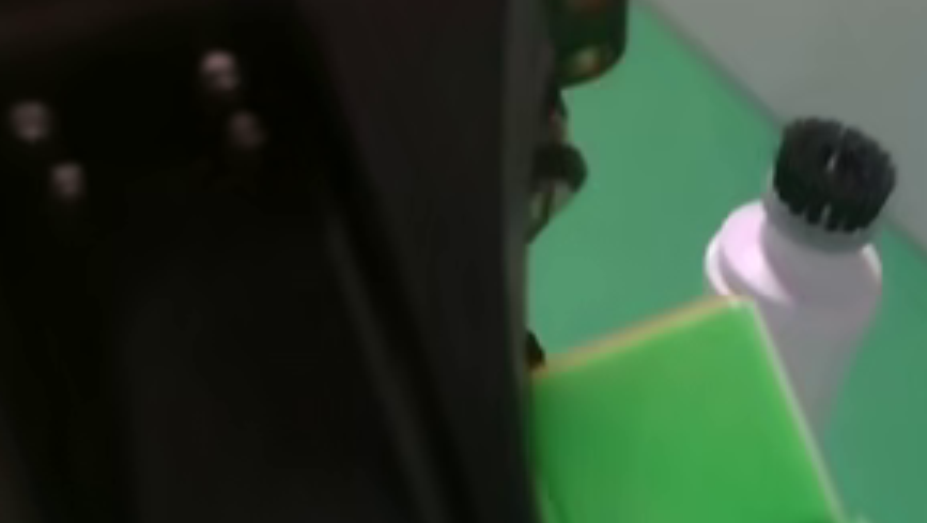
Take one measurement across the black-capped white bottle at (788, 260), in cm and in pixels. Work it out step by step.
Real size ≈ 3.9 cm
Opposite edges: (719, 231), (878, 299)
Size in the image = sqrt((878 - 719)^2 + (299 - 231)^2) = 173 px
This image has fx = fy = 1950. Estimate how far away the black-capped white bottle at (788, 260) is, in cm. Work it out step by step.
Distance = focal length * real size / size in the image = 1950 * 3.9 / 173 = 44.0 cm
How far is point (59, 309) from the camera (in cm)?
12.3
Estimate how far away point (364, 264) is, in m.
0.12
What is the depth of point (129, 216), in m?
0.12
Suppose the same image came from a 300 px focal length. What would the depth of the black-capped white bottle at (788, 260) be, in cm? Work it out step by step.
Distance = focal length * real size / size in the image = 300 * 3.9 / 173 = 6.8 cm
